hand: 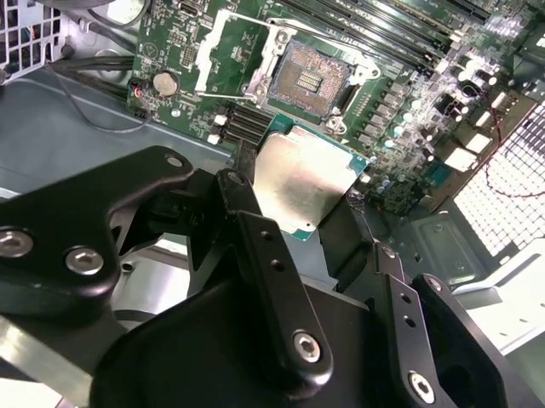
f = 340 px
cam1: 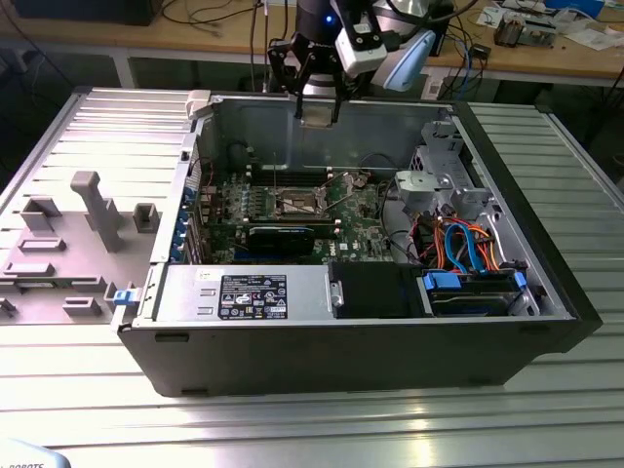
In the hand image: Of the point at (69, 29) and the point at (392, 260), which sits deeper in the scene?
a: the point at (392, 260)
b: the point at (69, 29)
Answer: b: the point at (69, 29)
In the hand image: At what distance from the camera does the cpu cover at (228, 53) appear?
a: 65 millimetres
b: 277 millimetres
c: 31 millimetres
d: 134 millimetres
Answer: b: 277 millimetres
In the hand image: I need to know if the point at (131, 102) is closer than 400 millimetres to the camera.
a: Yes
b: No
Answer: a: Yes
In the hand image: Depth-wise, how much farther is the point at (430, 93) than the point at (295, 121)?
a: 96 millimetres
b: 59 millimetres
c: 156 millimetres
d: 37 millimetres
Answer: c: 156 millimetres
